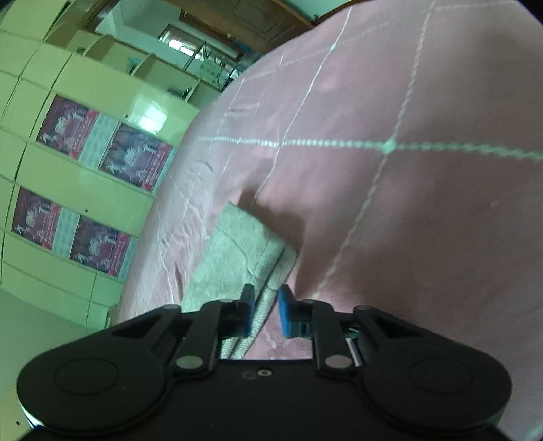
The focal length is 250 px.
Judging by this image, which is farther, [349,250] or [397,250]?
[349,250]

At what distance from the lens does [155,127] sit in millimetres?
1552

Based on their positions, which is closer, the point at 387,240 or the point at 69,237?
the point at 387,240

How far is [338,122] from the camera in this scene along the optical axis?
166 millimetres

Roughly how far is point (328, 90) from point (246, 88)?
0.265 metres

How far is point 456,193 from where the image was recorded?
3.45 inches

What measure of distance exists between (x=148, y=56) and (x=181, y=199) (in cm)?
180.1

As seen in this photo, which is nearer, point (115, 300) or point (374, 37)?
point (374, 37)

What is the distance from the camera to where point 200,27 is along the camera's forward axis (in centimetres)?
375.6

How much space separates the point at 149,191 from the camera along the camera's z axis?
5.454ft

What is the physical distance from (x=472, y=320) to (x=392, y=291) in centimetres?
4.1

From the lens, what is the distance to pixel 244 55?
392.0 centimetres

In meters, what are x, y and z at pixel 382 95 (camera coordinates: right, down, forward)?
(0.075, -0.089, 0.138)

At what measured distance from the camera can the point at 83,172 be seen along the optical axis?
139.5 centimetres

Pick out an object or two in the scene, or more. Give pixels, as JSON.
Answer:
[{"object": "pants", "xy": [237, 251]}]

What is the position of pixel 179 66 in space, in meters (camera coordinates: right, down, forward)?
(-0.764, -1.418, 1.777)

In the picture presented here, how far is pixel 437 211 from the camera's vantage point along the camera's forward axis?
9.4 centimetres

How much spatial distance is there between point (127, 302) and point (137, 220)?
99.5 cm
